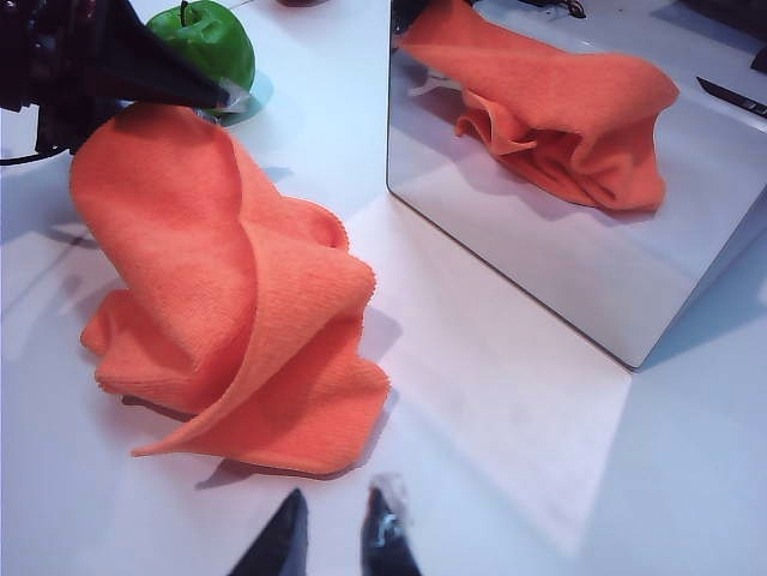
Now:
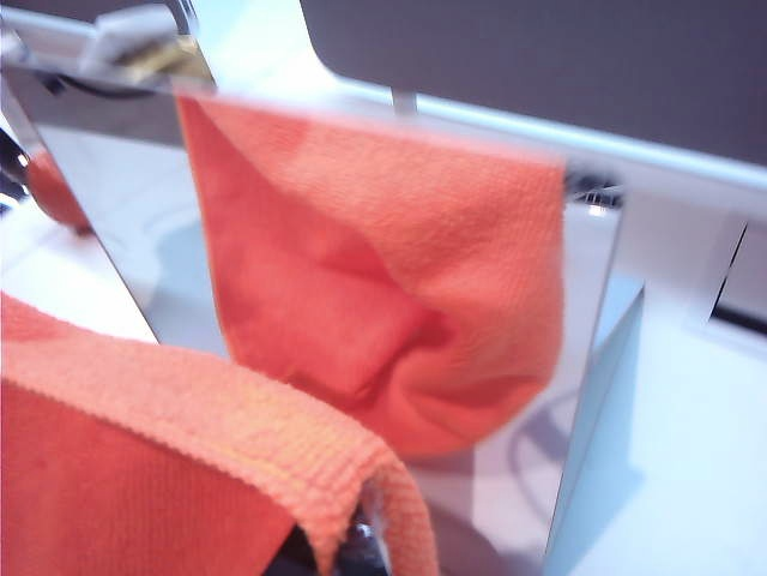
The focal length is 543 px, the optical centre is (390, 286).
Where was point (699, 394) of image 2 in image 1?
out of view
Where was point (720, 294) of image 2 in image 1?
out of view
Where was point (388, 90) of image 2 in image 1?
out of view
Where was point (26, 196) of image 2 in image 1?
out of view
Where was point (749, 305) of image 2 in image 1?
out of view
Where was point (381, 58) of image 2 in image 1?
out of view
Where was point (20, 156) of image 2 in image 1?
out of view
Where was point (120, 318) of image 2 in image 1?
[317, 77]
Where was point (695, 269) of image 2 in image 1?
out of view
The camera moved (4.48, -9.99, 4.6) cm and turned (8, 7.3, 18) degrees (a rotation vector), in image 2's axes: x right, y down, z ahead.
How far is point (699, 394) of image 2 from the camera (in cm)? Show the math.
Match in image 1: out of view, so can't triangulate
Depth: about 30.8 cm
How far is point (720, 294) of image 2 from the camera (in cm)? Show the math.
Match in image 1: out of view, so can't triangulate
Depth: about 34.8 cm
